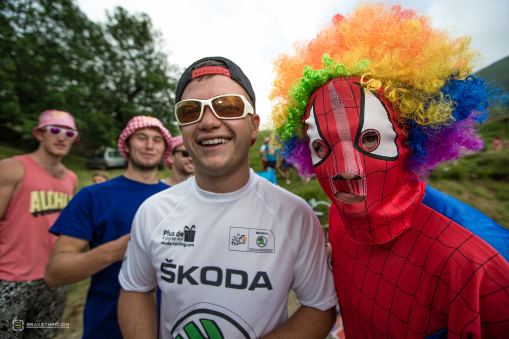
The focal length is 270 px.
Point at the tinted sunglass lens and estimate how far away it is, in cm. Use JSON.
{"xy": [228, 106], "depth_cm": 62.6}
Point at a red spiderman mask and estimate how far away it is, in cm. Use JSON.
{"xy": [362, 160], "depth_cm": 49.9}
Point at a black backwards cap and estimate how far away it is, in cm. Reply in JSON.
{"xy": [214, 69], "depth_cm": 64.9}
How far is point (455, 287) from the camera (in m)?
0.413
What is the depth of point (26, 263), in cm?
95.4
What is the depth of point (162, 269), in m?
0.615
